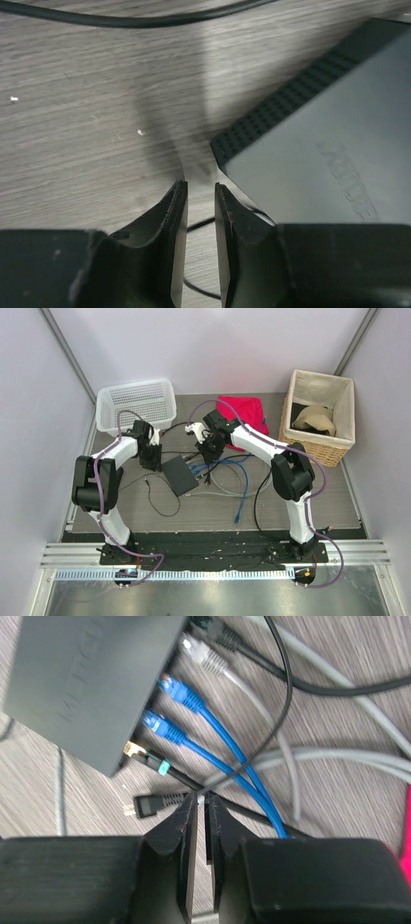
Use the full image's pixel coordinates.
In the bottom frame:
<question>What advance is still needed to bring the fingertips level with the loose black plug at <146, 804>?</question>
<answer>25mm</answer>
<question>After a 100mm push forward along its pointing axis, is the end effector still shy of the pale grey plug at <200, 653>? Reply YES or NO.</question>
<answer>NO</answer>
<question>How far are you from the teal collar at <164, 767>? Measure from the fingertips.</question>
<answer>55mm</answer>
<question>Is the loose black plug at <146, 804> left or right of the gripper, and by how much?</question>
<answer>left by 45mm</answer>
